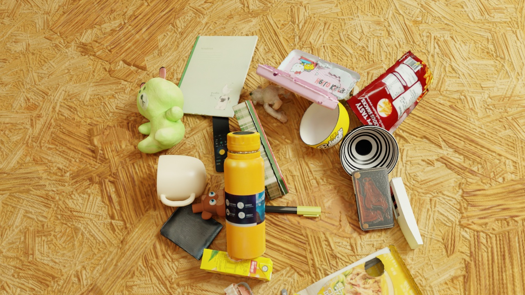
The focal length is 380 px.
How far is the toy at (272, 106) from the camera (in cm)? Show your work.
Endpoints: (249, 94), (287, 119)
Physical size ≈ 11.0 cm
Size in the image = sqrt((287 - 249)^2 + (119 - 94)^2) = 45 px
Distance = focal length * physical size / size in the image = 380 * 11.0 / 45 = 92.9 cm
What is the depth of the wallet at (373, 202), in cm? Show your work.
Endpoints: (368, 168), (377, 228)
Physical size ≈ 12.5 cm
Size in the image = sqrt((377 - 368)^2 + (228 - 168)^2) = 61 px
Distance = focal length * physical size / size in the image = 380 * 12.5 / 61 = 77.9 cm
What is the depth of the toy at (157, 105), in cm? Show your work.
Endpoints: (160, 67), (162, 150)
Physical size ≈ 19.6 cm
Size in the image = sqrt((162 - 160)^2 + (150 - 67)^2) = 83 px
Distance = focal length * physical size / size in the image = 380 * 19.6 / 83 = 89.7 cm
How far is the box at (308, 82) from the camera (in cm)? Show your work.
Endpoints: (259, 64), (343, 99)
Physical size ≈ 20.0 cm
Size in the image = sqrt((343 - 259)^2 + (99 - 64)^2) = 91 px
Distance = focal length * physical size / size in the image = 380 * 20.0 / 91 = 83.5 cm
